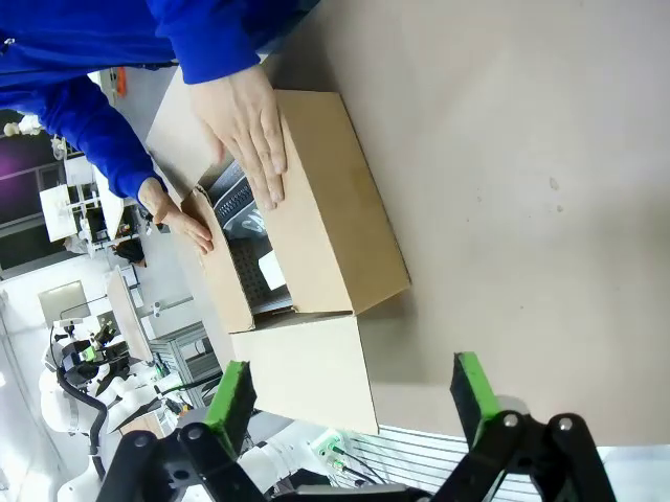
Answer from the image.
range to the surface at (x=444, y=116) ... 34.4 centimetres
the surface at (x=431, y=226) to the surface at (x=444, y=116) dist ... 11.8 centimetres
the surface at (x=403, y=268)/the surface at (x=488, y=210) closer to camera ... The surface at (x=488, y=210)
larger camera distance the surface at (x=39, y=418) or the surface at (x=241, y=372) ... The surface at (x=39, y=418)
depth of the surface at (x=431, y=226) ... 39.6 centimetres
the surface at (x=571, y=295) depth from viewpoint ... 30.0 centimetres
